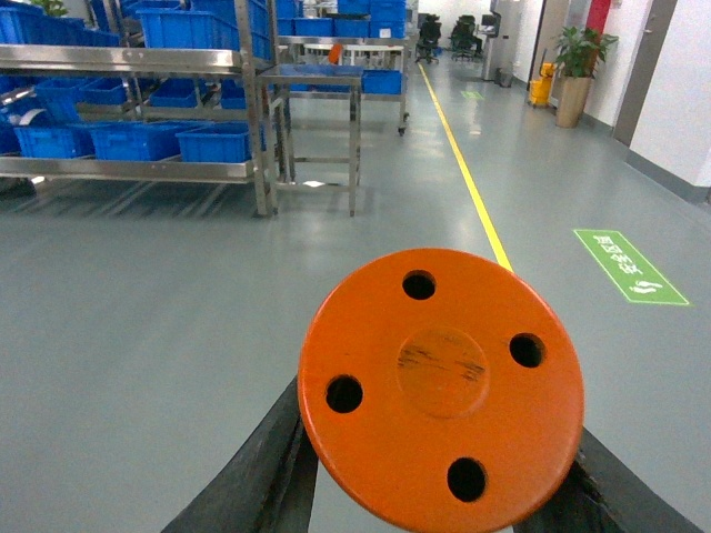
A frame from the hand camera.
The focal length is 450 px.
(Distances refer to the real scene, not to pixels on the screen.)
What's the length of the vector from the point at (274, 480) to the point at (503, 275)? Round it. 2 inches
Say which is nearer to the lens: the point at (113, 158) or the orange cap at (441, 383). the orange cap at (441, 383)
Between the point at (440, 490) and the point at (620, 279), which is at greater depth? the point at (620, 279)
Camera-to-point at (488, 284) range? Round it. 3 inches
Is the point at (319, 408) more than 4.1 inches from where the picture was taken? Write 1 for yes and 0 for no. 0
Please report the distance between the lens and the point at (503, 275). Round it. 3 inches
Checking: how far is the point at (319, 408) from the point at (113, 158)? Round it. 110 inches
